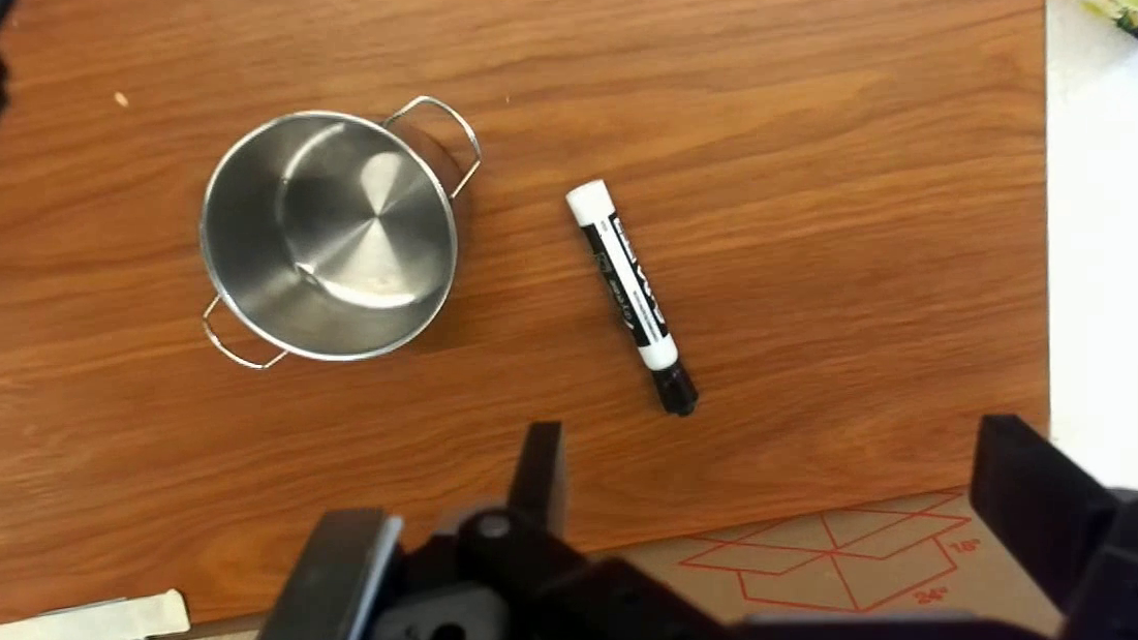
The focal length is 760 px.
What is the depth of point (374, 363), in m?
0.376
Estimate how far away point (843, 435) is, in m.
0.399
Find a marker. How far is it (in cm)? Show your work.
Position in the image: (633, 288)
Opposite edges: (583, 185), (685, 415)
Apparent size = √((685 - 583)² + (415 - 185)²) = 252 px
Actual size ≈ 12.2 cm
Depth = focal length · actual size / apparent size = 760 · 12.2 / 252 = 36.8 cm
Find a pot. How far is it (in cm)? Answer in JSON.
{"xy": [331, 233], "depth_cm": 35.3}
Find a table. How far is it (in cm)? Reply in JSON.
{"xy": [858, 244], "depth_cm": 36.7}
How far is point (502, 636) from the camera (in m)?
0.115
